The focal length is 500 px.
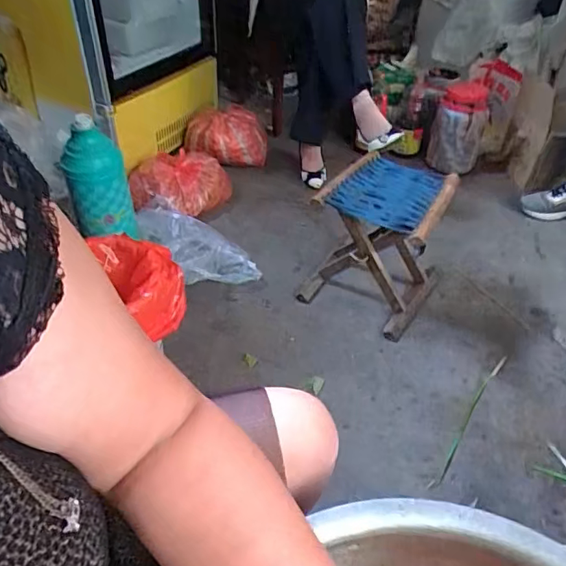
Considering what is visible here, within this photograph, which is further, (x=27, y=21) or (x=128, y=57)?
(x=128, y=57)

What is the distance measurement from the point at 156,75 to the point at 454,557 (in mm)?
1643

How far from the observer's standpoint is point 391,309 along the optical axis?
1.22 meters

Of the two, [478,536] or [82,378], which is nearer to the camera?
[82,378]

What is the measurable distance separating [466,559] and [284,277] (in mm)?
921

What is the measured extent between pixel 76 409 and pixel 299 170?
144.2cm

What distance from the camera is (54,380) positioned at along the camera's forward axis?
0.24 meters

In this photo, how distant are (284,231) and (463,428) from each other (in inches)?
29.25

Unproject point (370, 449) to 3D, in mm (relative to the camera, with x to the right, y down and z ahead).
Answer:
(177, 336, 1009)

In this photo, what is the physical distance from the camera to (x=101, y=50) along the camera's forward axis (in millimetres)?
1330

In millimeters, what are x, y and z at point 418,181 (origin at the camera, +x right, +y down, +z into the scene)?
(309, -232, 1148)

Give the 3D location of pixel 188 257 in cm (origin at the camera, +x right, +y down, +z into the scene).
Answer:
(-24.5, -6.7, 131.2)

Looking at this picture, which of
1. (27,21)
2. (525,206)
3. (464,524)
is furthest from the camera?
(525,206)

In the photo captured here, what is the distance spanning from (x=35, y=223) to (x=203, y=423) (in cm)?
17.1

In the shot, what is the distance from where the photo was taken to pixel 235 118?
1630mm

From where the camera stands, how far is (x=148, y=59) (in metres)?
1.60

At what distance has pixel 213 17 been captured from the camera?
1.65m

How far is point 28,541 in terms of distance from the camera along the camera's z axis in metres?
0.23

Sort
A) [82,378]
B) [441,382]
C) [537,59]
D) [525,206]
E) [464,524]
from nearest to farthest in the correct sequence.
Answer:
[82,378], [464,524], [441,382], [525,206], [537,59]

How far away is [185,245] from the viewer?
51.44 inches

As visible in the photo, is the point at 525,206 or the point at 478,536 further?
the point at 525,206

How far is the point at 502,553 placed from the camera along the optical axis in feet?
1.41

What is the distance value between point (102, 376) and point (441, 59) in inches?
69.41
